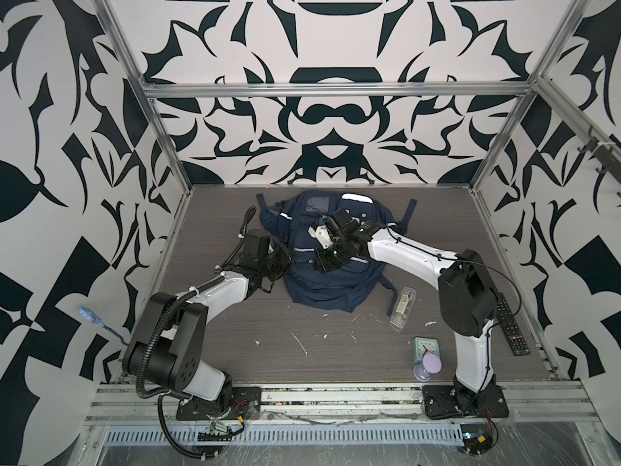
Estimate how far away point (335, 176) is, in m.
1.26
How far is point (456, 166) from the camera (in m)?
1.23
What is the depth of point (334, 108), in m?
1.03
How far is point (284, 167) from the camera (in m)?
1.21
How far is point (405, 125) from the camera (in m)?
1.09
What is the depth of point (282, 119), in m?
1.06
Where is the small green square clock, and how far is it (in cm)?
(423, 346), 82.7 cm
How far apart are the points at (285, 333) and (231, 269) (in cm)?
31.7
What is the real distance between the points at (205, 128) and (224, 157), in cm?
12.8
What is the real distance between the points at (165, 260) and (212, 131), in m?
0.49
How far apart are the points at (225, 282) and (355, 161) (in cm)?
77.6
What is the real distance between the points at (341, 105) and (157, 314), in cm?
82.9
